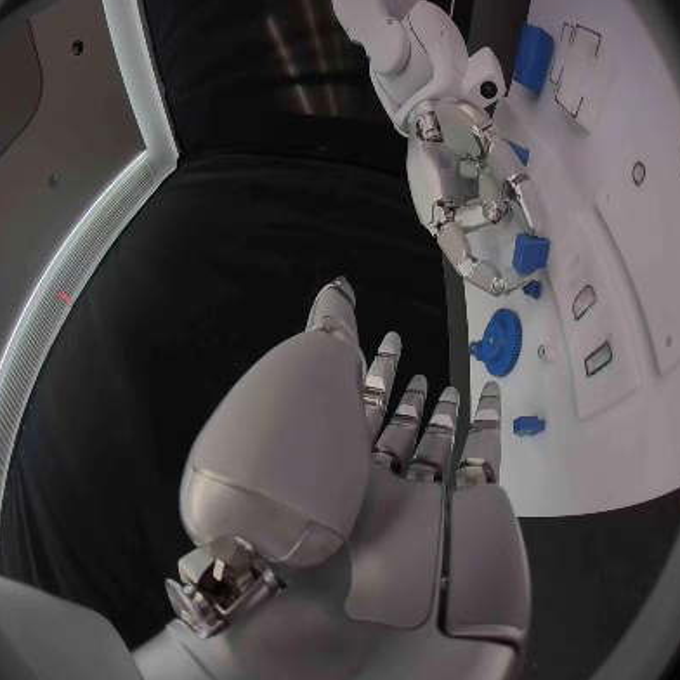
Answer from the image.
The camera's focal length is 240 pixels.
what depth is point (283, 91) at
25.6 inches.
How do point (146, 346) and point (326, 155) compare, which is closer to the camera?
Point (146, 346).
Depth reading at point (268, 78)?
23.9 inches.
